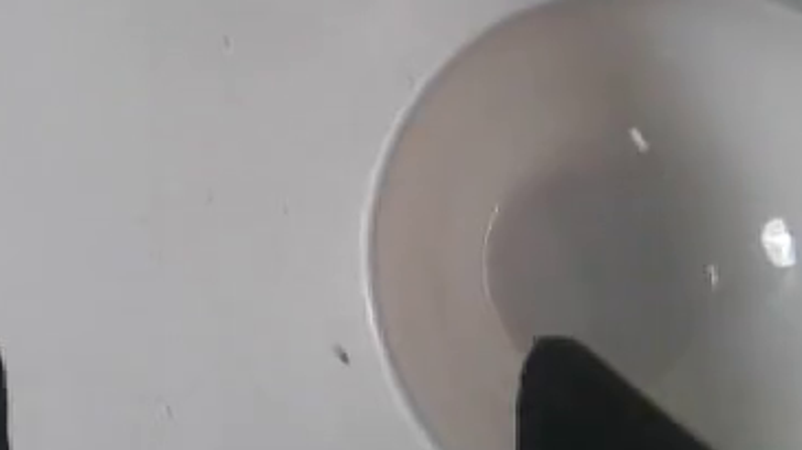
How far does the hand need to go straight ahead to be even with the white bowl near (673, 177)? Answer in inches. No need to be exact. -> 5 inches.
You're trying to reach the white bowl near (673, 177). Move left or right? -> Right.
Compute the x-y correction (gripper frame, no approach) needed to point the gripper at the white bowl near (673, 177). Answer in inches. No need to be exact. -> Right: 4 inches; down: 1 inch.
